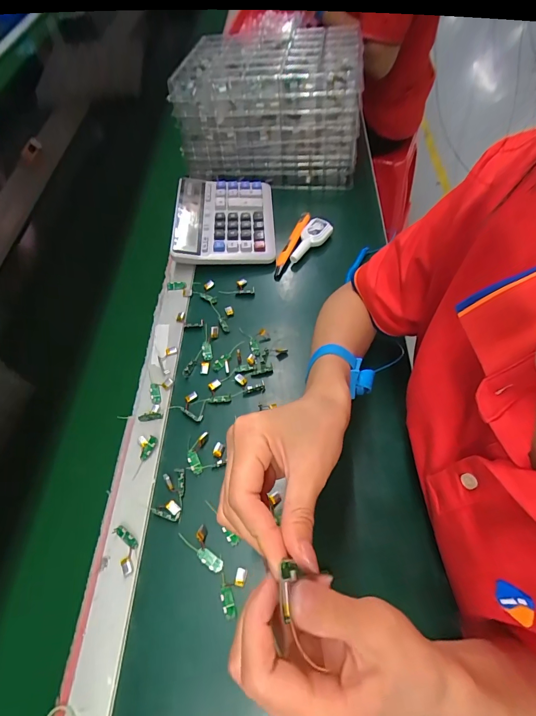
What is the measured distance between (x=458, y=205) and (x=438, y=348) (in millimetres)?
111

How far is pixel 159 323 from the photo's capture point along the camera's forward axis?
1.732 feet

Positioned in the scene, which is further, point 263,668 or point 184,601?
point 184,601

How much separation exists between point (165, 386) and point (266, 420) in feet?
0.880

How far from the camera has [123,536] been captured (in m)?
0.381

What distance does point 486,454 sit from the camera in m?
0.251

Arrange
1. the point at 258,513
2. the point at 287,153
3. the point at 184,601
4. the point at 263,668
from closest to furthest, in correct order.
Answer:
the point at 263,668
the point at 258,513
the point at 184,601
the point at 287,153

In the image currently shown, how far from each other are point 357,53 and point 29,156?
0.693m

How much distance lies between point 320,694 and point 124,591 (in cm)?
26.1

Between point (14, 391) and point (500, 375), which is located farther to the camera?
point (14, 391)

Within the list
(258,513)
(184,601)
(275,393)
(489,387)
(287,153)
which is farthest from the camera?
(287,153)

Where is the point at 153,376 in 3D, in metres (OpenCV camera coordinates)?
(-0.147, 0.024, 0.480)

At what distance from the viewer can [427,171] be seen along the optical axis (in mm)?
1588

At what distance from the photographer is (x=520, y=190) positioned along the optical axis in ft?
0.827

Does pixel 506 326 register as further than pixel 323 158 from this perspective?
No

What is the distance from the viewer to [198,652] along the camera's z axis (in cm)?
33.4

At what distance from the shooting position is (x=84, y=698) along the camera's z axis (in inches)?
12.58

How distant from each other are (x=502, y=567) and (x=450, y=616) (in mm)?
143

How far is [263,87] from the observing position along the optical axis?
549 mm

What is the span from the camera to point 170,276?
57.2cm

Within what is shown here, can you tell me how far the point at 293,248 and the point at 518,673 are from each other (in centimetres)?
50.9

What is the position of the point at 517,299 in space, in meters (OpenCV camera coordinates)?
(0.149, -0.035, 0.222)

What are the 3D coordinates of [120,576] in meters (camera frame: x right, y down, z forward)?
(-0.145, 0.214, 0.365)
